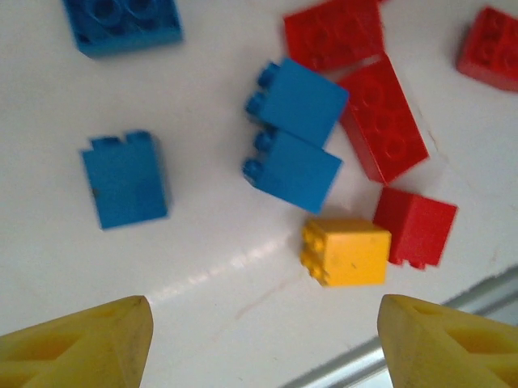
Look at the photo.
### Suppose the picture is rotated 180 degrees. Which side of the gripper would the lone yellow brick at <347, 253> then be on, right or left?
left

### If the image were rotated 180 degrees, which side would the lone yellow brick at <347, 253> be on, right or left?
left

